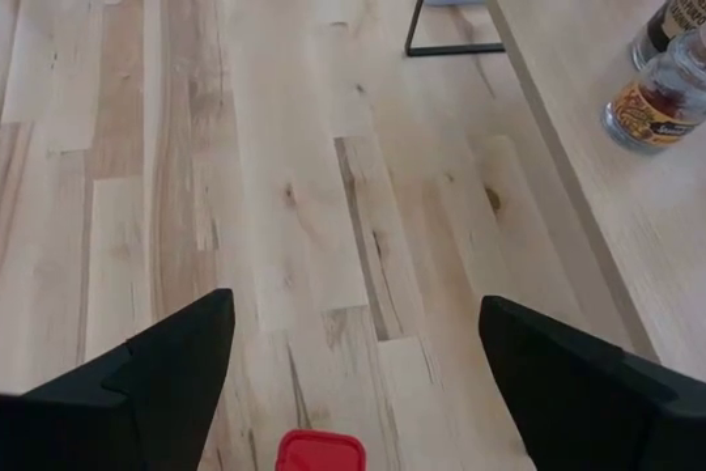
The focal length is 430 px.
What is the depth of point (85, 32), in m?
0.450
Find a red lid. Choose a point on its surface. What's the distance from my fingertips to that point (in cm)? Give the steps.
Where the fingertips would meet: at (360, 311), depth ≈ 10.9 cm
Red lid: at (315, 450), depth ≈ 22.6 cm
Forward = object depth − fingertip depth = 22.6 − 10.9 = 11.7 cm
Right of the fingertips ≈ -1.2 cm
Down from the fingertips ≈ 9.5 cm
Total distance = √(forward² + right² + down²) = √(11.7² + (-1.2)² + 9.5²) = 15.1 cm
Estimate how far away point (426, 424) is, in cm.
31.2
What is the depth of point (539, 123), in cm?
25.7
